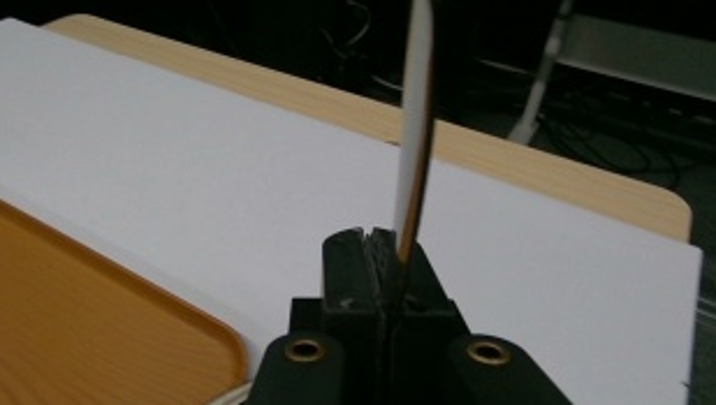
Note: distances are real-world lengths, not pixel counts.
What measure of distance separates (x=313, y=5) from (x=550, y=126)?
94.9 cm

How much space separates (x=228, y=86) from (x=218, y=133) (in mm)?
125

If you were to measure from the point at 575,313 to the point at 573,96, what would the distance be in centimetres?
181.2

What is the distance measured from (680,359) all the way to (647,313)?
0.110 feet

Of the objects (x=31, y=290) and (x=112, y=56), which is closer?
(x=31, y=290)

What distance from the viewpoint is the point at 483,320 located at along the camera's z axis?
32.1cm

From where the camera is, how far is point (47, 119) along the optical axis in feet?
1.533

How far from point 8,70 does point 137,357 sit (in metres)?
0.437

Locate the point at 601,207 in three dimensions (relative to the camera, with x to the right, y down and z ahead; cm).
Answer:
(20.6, 0.5, 44.7)

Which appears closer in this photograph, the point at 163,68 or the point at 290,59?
the point at 163,68

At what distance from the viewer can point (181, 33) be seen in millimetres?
1526

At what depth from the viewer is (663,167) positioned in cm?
175.1

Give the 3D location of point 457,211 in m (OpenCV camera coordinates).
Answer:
(0.076, 0.008, 0.399)

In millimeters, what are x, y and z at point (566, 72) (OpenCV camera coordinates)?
(744, -463, 1900)

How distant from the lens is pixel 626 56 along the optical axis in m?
1.541

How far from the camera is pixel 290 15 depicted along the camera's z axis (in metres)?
1.540

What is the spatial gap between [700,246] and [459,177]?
4.453 feet

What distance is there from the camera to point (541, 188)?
0.460 meters

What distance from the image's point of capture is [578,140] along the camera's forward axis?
1.844 m

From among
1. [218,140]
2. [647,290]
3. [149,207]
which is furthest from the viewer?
[218,140]

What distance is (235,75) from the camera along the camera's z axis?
0.586 m

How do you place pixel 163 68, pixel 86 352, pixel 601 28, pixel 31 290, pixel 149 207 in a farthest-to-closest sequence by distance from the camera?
pixel 601 28 > pixel 163 68 > pixel 149 207 > pixel 31 290 > pixel 86 352

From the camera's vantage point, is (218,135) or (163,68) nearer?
(218,135)
